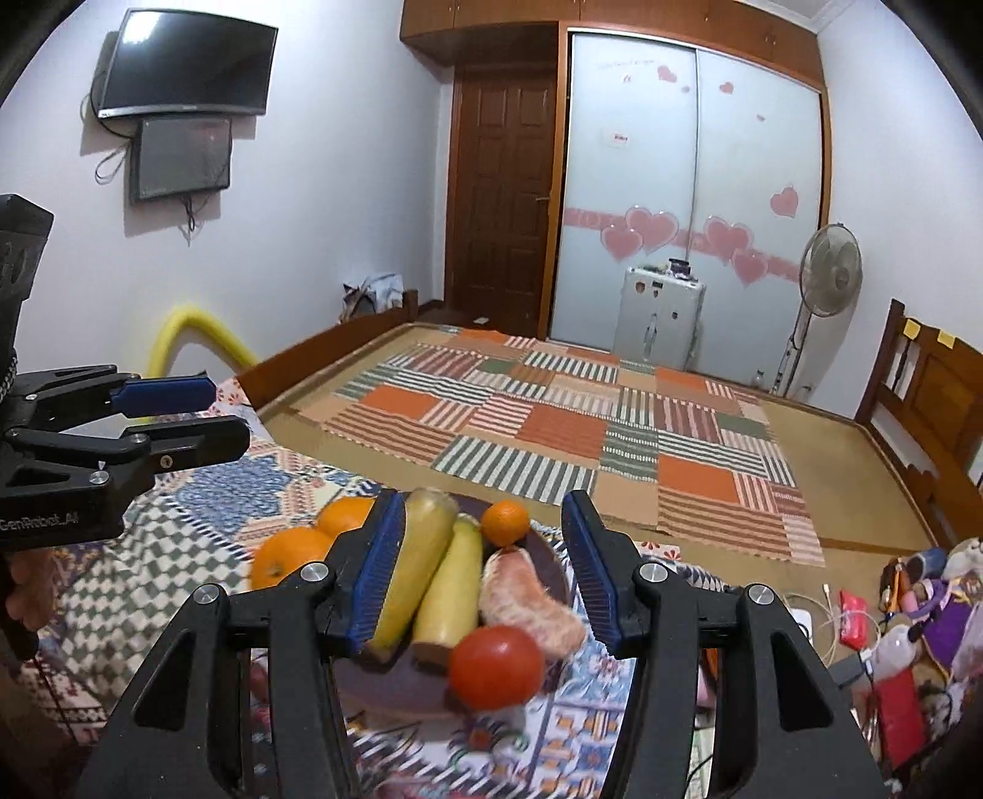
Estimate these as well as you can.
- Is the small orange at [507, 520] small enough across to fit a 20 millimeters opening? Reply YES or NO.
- NO.
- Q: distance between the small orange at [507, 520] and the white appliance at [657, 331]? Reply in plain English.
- It comes to 1555 millimeters.
